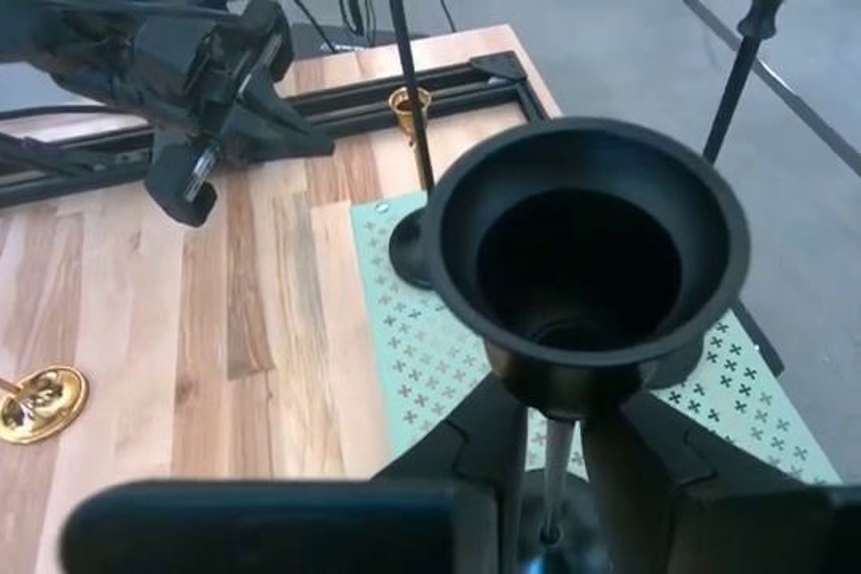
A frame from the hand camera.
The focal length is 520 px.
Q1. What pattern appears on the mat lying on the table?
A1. Rows of small cross shapes

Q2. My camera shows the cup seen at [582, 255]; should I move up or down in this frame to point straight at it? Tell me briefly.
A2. Up, in the image.

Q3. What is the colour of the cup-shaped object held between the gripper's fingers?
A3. The cup-shaped object held by the gripper is black.

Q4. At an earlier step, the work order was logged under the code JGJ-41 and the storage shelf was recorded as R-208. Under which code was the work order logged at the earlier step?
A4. The work order was logged under the code JGJ-41.

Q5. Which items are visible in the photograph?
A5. Cup-shaped objects, robotic arm, gripper, mat, wooden table

